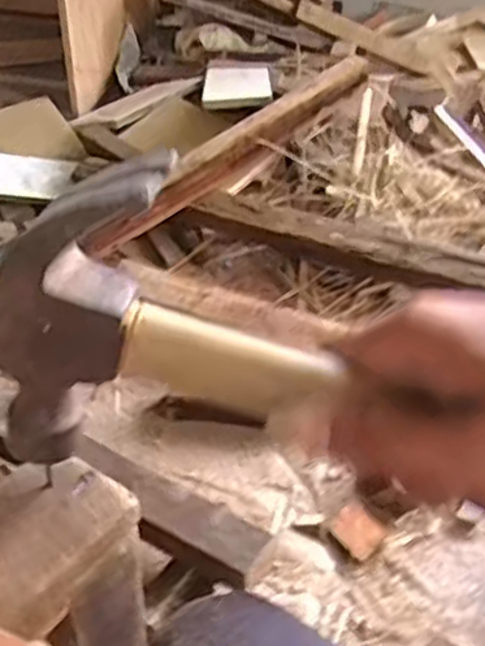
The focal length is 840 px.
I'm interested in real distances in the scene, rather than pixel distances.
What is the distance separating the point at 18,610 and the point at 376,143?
47.45 inches

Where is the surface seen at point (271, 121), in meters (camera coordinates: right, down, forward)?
(0.046, -0.328, 1.358)

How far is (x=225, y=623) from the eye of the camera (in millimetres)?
456

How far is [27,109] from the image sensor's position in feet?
4.93

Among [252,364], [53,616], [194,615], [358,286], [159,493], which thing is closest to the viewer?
[252,364]

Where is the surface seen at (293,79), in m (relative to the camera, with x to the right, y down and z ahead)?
(0.095, -0.458, 1.574)

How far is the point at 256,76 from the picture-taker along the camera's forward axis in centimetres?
160.0

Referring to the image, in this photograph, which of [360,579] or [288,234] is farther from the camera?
[288,234]

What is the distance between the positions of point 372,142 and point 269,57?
0.36 meters

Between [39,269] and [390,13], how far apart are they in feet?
5.69

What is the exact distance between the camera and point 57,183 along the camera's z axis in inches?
55.24

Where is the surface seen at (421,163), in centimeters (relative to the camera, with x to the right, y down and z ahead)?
(29.5, -26.4, 139.5)

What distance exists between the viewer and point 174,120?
1.41 meters

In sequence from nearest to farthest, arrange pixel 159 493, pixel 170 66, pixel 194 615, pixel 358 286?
pixel 194 615 < pixel 159 493 < pixel 358 286 < pixel 170 66

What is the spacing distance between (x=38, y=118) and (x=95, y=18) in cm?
24.6

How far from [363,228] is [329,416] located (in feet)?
3.22

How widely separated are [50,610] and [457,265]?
3.153ft

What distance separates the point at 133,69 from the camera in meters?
1.67

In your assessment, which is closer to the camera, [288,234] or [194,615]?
[194,615]

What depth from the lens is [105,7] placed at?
161.8 centimetres

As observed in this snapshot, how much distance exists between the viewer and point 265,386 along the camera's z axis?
0.28 meters

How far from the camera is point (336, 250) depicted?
123.8cm
